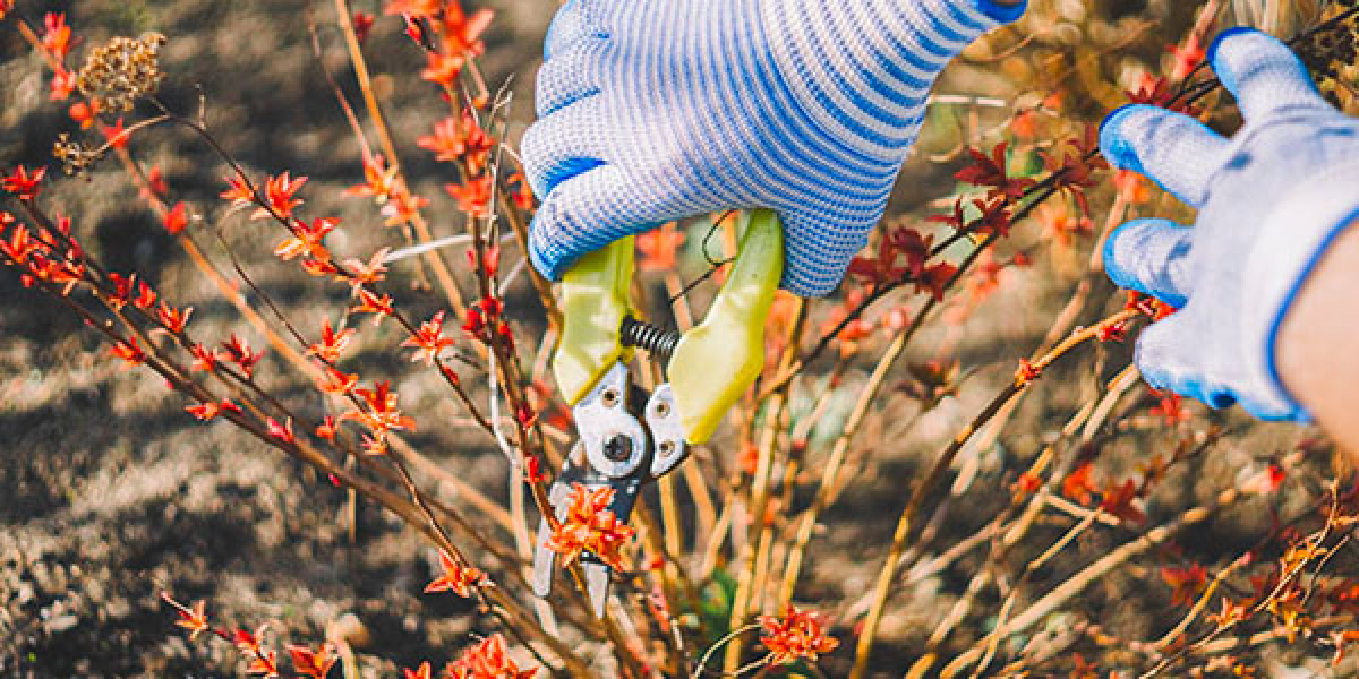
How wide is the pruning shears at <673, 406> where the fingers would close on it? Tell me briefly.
2.6 inches wide.
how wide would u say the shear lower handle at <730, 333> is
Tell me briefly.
The shear lower handle at <730, 333>: about 0.9 inches.
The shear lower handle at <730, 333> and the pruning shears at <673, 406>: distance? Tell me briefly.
Best guess: 1.4 inches.
